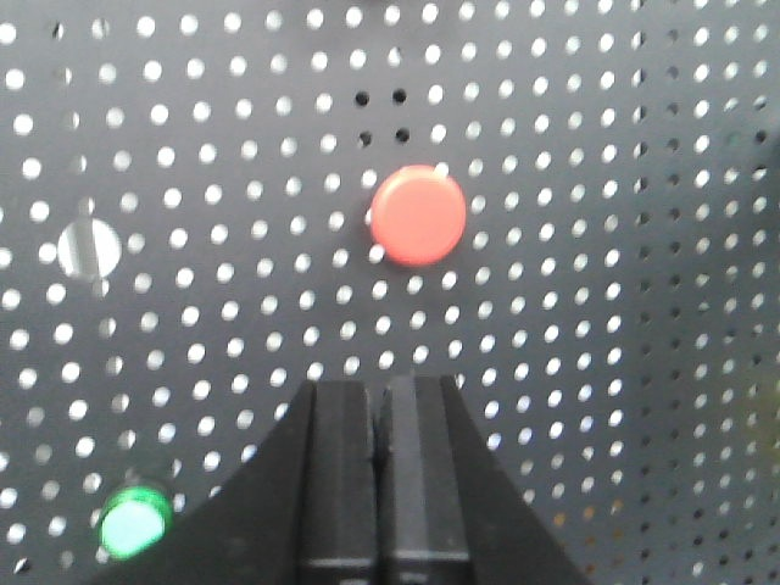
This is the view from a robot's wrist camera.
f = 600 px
[request] Am I right that the red button is wider than 3 cm? Reply YES or NO.
[reply] YES
[request] If I drew a straight line from the black pegboard to the red button, how long would it be, in centimetres?
[reply] 11.0 cm
[request] How far are the green light and the silvery round fitting from each other, in centimetres?
[reply] 11.0 cm
